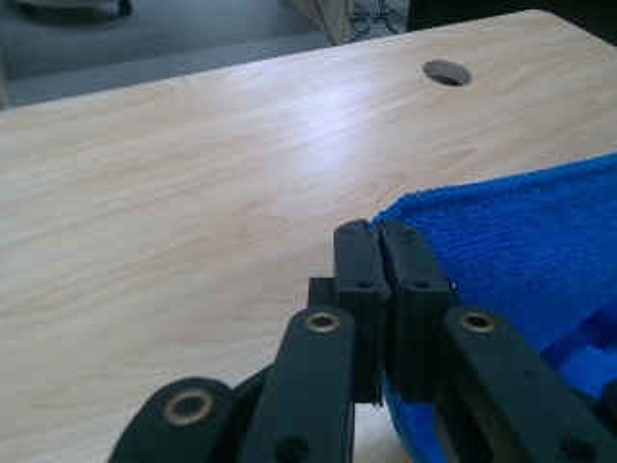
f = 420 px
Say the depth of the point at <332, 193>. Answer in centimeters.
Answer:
29 cm.
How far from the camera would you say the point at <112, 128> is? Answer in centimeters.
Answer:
32 cm.
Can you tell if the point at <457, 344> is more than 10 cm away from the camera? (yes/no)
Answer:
No.
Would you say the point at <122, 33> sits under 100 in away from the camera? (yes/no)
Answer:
Yes.
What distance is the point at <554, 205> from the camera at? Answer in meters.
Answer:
0.12 m.
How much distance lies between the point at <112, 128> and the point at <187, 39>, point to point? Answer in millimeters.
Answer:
1433 mm.
